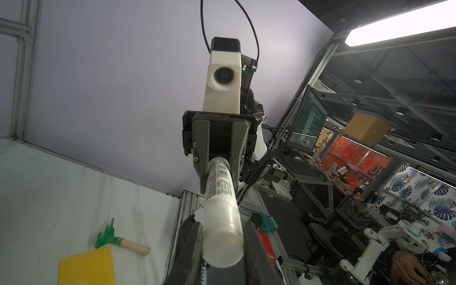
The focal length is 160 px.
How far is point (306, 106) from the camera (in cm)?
61.4
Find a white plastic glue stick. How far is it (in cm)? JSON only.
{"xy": [222, 227], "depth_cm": 9.2}
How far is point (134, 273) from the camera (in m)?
0.46
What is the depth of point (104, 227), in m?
0.52
